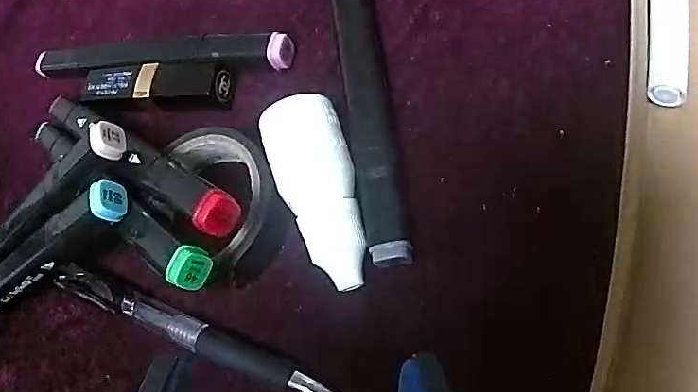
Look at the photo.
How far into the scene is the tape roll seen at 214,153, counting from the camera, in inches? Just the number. 8
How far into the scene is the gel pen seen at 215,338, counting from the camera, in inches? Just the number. 8
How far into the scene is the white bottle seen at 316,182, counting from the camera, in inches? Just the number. 7
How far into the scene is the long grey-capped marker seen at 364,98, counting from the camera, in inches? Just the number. 8
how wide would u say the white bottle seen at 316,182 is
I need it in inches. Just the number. 1
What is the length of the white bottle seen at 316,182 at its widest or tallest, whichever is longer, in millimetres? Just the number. 67
